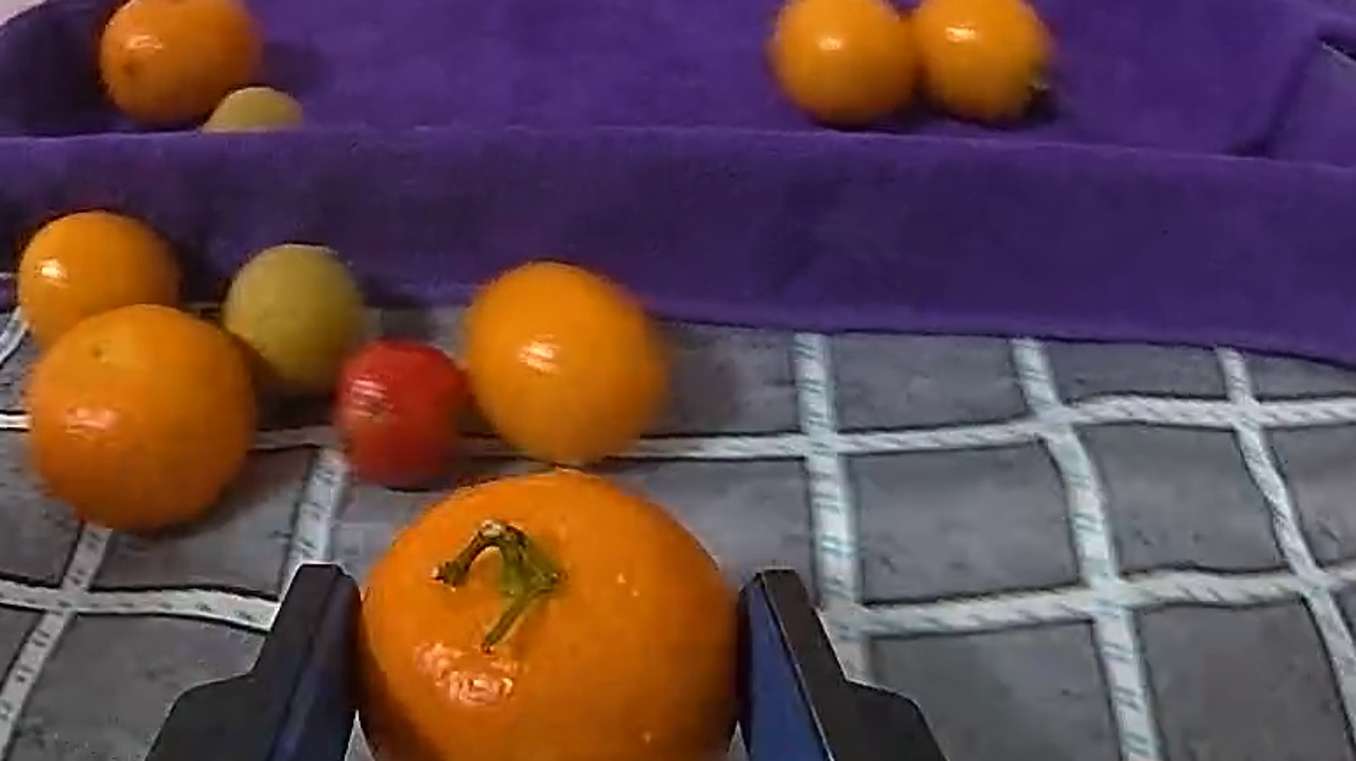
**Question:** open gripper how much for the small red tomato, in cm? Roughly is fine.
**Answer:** 2 cm

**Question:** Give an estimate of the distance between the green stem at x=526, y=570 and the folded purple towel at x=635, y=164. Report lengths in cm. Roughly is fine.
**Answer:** 10 cm

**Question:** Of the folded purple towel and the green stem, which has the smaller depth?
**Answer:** The green stem

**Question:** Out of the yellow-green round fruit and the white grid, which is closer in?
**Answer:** The white grid

